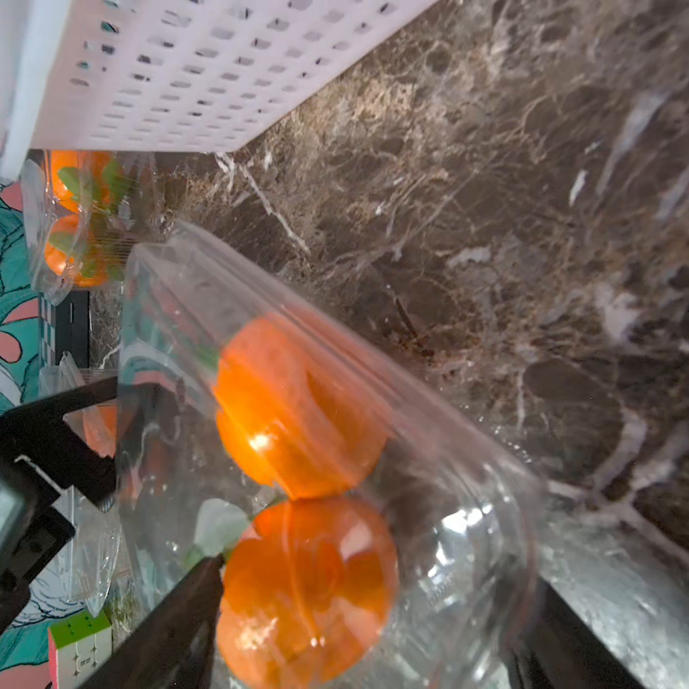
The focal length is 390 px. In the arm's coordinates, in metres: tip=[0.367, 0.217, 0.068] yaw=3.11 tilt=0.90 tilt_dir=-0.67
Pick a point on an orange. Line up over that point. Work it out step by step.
Orange: pixel (306, 596)
Spot straight below the gripper: (472, 513)
Offset right in the image ≈ -0.008 m
Offset up in the image ≈ -0.004 m
Image right, in the arm's axes = (cos(yaw), sin(yaw)) = (cos(3.11), sin(3.11)) = (-1.000, 0.032)
Image up, in the arm's axes = (-sin(yaw), cos(yaw)) = (-0.032, -1.000)
Move = offset right × image right + offset up × image up = -0.008 × (-1.000, 0.032) + (-0.004) × (-0.032, -1.000) = (0.008, 0.004) m
New position = tip + move = (0.367, 0.217) + (0.008, 0.004) = (0.375, 0.221) m
Length of the move = √(0.008² + 0.004²) = 0.009 m
Lined up before the move (within 0.02 m)? 0.009 < 0.02, so yes
